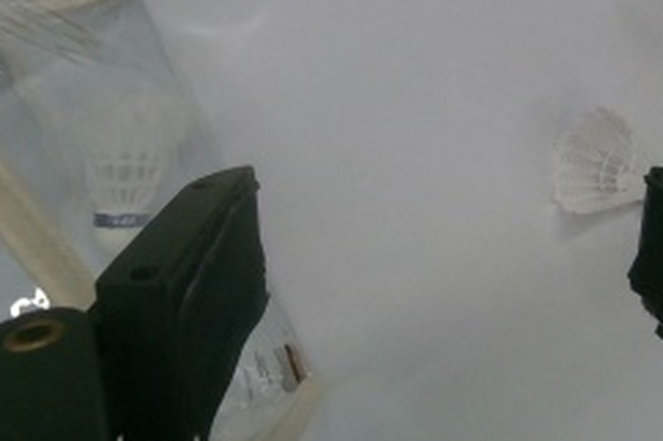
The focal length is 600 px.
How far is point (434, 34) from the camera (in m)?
0.38
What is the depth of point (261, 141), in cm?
33.2
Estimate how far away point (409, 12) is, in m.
0.38
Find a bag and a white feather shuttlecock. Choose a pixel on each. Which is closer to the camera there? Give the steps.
Bag: pixel (6, 135), depth ≈ 29.9 cm
White feather shuttlecock: pixel (601, 160), depth ≈ 38.1 cm
Comparison: 29.9 < 38.1
Closer: bag
